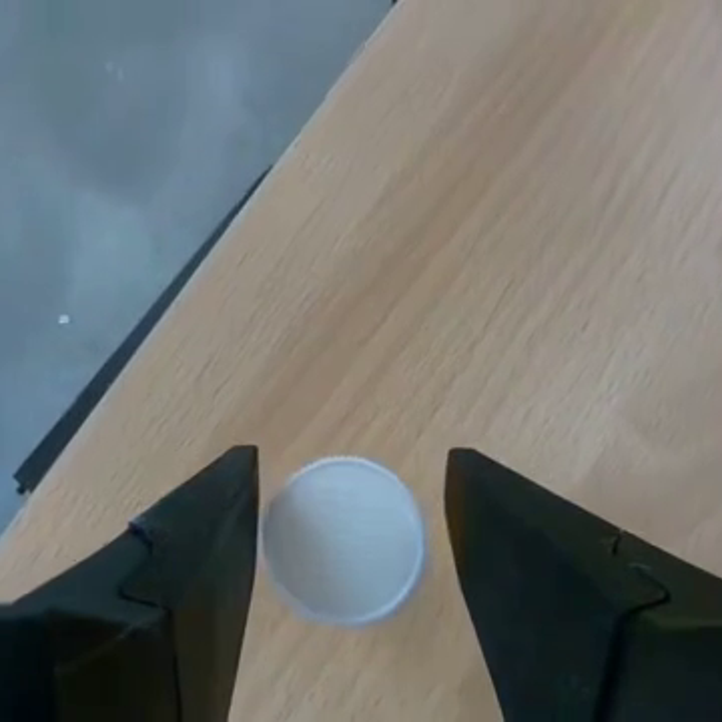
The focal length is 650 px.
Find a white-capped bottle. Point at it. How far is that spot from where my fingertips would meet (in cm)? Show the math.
Where the fingertips would meet: at (365, 480), depth ≈ 11.0 cm
White-capped bottle: at (343, 540), depth ≈ 10.0 cm
Forward = object depth - fingertip depth = 10.0 - 11.0 = -1.0 cm
Right of the fingertips ≈ -0.4 cm
Down from the fingertips ≈ 0.8 cm
Straight-line distance = √(forward² + right² + down²) = √((-1.0)² + (-0.4)² + 0.8²) = 1.3 cm
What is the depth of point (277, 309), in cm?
17.9
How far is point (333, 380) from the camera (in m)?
0.173
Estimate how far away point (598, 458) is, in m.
0.160
